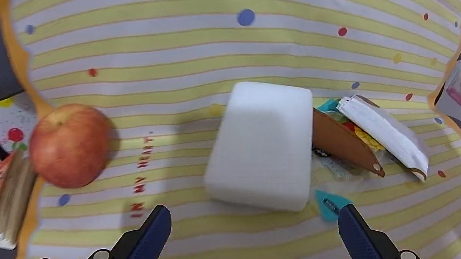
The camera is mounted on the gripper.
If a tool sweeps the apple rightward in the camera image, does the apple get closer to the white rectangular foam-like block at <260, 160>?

yes

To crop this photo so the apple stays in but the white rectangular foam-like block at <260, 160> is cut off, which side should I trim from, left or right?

right

